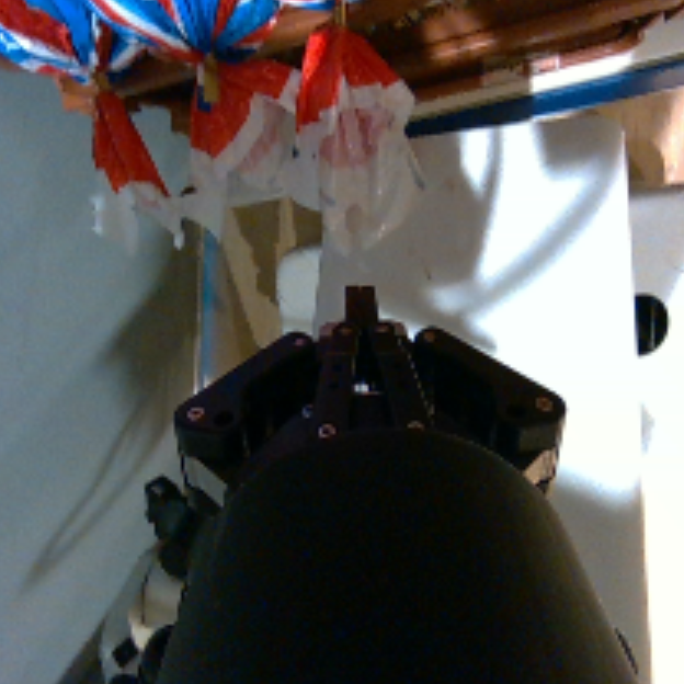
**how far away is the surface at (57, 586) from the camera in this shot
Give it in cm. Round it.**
It's 51 cm away.

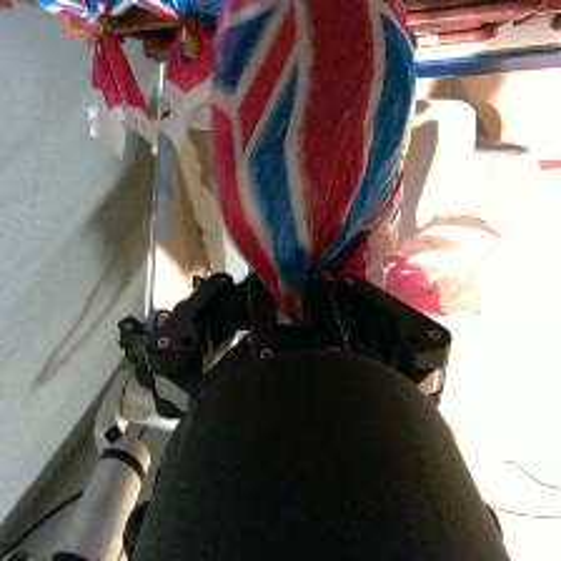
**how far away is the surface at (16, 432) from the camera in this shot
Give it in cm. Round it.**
It's 48 cm away.

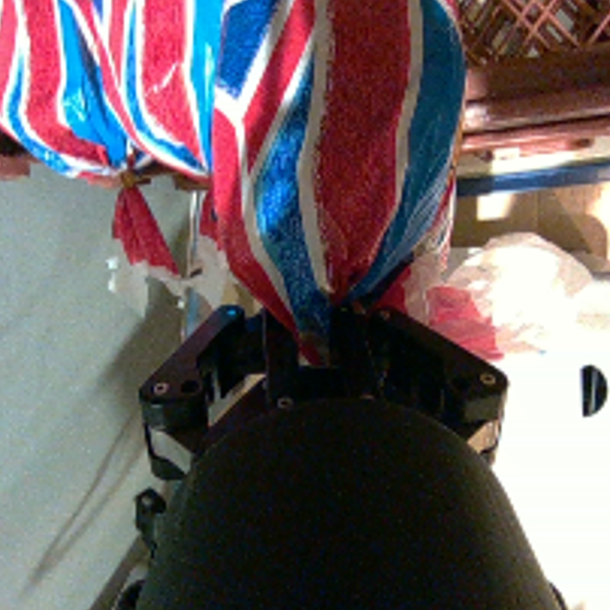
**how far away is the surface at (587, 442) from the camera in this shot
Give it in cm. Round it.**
It's 52 cm away.

